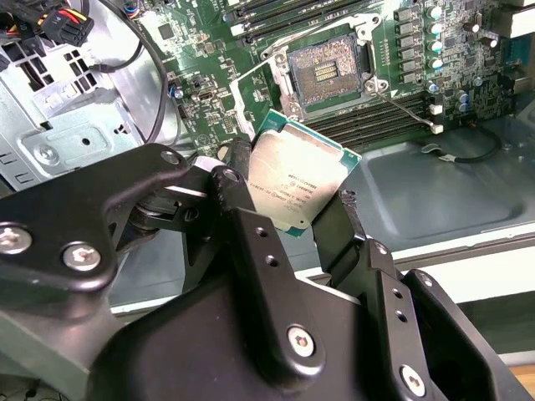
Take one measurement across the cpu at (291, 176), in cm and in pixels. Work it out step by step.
Real size ≈ 4.2 cm
Edges: (251, 154), (330, 198)
Size in the image = √((330 - 251)² + (198 - 154)²) = 90 px
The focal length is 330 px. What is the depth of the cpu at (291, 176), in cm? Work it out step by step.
Depth = focal length · real size / size in the image = 330 · 4.2 / 90 = 15.4 cm
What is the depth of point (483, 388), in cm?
8.2
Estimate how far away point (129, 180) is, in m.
0.087
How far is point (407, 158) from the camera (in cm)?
31.8
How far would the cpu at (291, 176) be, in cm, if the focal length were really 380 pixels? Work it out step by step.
Depth = focal length · real size / size in the image = 380 · 4.2 / 90 = 17.7 cm
